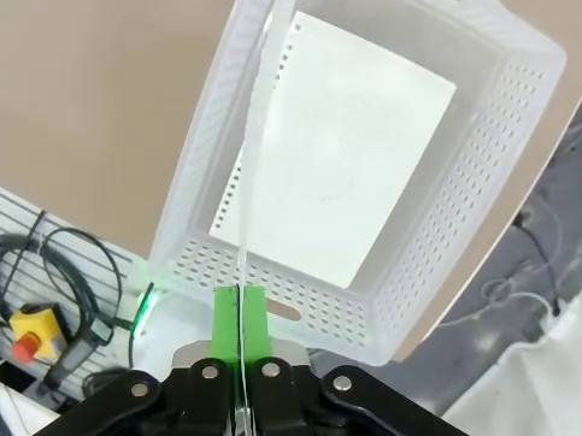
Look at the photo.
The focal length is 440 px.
- Compute the norm of the vector from the spot at (324, 416) to the white perforated basket at pixel (470, 228).
A. 24 cm
B. 15 cm
C. 6 cm
D. 9 cm
- A. 24 cm
- Does the white perforated basket at pixel (470, 228) lie farther from the camera than the spot at (39, 127)?
A. No
B. Yes
- A. No
- What's the camera's distance to the spot at (324, 416)?
A. 5 cm
B. 1 cm
C. 10 cm
D. 3 cm
- C. 10 cm
- Camera distance of the spot at (485, 253)?
A. 18 cm
B. 83 cm
C. 39 cm
- C. 39 cm
- Kindly provide the distance between the spot at (203, 198) and the spot at (231, 378).
A. 17 cm
B. 50 cm
C. 29 cm
- C. 29 cm
- Of the spot at (483, 36) and the spot at (203, 198), which is a longer way from the camera?
A. the spot at (203, 198)
B. the spot at (483, 36)
- A. the spot at (203, 198)
